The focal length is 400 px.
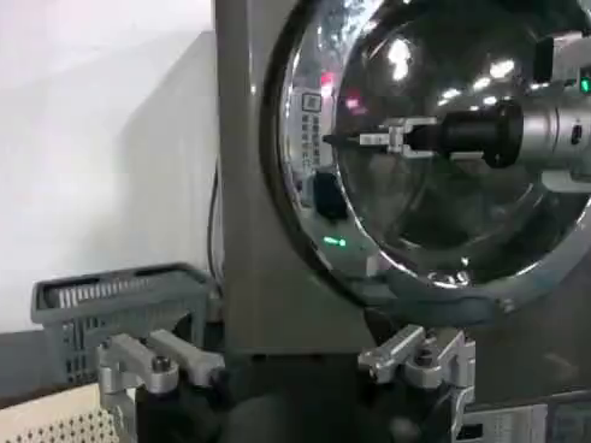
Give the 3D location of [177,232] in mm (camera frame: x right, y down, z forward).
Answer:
(-333, 32, 1097)

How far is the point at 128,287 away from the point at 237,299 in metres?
0.557

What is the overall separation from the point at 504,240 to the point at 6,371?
3.534ft

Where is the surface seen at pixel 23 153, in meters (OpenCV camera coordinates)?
(-0.679, -0.170, 0.939)

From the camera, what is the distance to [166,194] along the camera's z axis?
3.502ft

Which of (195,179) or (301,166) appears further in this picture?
(195,179)

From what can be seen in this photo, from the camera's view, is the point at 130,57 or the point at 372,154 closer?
the point at 372,154

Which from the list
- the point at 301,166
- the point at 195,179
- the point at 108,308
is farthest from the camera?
the point at 195,179

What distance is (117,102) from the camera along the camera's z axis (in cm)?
98.9

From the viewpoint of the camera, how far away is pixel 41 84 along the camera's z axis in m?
0.925

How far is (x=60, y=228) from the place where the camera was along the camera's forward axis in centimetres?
100.2

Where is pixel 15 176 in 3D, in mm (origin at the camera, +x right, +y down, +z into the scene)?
(-705, -114, 943)

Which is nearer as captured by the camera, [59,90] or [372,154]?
[372,154]

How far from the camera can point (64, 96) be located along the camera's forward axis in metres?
0.946

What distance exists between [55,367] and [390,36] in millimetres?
857

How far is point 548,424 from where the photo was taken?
66.6 centimetres

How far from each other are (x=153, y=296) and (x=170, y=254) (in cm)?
29.6

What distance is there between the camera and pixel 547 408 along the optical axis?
0.664m

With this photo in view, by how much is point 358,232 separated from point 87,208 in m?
0.794

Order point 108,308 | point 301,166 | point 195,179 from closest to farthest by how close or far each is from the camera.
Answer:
1. point 301,166
2. point 108,308
3. point 195,179

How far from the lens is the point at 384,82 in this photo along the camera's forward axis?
572mm

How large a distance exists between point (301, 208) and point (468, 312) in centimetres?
28.1

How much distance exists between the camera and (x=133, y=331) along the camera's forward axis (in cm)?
82.8
